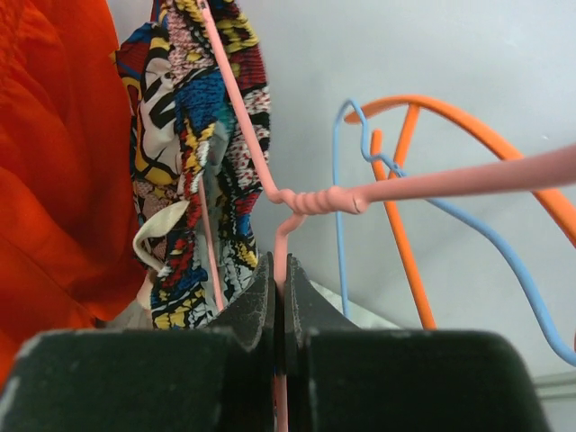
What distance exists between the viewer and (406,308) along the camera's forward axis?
0.579 m

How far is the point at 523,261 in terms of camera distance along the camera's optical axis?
0.415m

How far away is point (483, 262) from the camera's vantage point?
43.9 cm

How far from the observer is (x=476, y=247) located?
1.402ft

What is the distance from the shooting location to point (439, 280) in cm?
49.9

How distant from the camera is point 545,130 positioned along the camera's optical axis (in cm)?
29.9

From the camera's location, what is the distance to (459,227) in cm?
41.3

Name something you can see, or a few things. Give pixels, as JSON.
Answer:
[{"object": "shorts", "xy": [193, 135]}, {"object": "hanger", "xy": [432, 184]}]

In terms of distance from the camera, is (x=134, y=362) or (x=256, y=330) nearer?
(x=134, y=362)

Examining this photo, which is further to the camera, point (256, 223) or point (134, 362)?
point (256, 223)

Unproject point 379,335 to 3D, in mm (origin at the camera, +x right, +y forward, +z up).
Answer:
(9, 35, -12)

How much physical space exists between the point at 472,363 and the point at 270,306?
66 millimetres

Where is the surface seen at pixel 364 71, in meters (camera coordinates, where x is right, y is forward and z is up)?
(0.072, 0.319, 0.132)

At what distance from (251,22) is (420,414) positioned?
0.356m

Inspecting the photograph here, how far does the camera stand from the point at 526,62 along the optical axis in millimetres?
269

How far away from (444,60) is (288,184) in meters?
0.237

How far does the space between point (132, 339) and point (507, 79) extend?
33.9cm
